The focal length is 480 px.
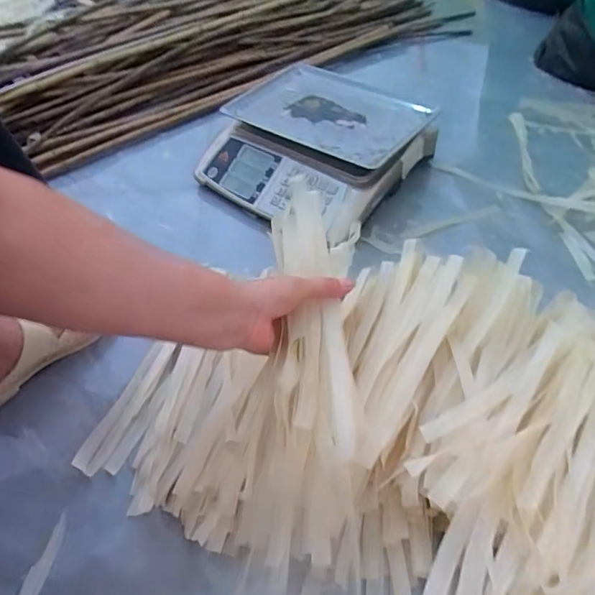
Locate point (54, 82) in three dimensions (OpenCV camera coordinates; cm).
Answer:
(-55.9, -49.5, 109.7)

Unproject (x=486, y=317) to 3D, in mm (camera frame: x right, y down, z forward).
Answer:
(216, 23, 546)

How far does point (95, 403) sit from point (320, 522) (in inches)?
13.35

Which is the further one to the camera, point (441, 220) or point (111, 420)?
point (441, 220)

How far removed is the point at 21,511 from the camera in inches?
21.02

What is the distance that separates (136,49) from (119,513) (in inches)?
41.66

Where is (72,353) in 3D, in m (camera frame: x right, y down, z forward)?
(-0.311, 0.077, 0.659)

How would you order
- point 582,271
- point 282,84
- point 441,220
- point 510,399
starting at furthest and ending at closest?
point 282,84 > point 441,220 > point 582,271 > point 510,399

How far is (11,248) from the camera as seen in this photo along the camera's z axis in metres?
0.32

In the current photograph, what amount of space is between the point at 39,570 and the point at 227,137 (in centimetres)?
69.4

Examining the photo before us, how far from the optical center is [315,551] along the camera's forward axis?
435 mm

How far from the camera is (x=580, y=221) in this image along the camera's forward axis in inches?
31.69

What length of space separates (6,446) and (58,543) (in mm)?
167

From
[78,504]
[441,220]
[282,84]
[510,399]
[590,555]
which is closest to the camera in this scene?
[590,555]

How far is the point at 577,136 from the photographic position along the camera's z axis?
992 mm

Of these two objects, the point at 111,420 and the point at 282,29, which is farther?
the point at 282,29

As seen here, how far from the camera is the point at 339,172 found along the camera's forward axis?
0.79m

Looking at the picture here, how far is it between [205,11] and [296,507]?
129.4 centimetres

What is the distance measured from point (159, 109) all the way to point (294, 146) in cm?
45.8

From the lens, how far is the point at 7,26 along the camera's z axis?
3.953 feet

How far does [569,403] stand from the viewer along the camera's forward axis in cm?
47.4

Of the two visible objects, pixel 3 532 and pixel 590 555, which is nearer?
pixel 590 555

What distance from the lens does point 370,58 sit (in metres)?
1.30
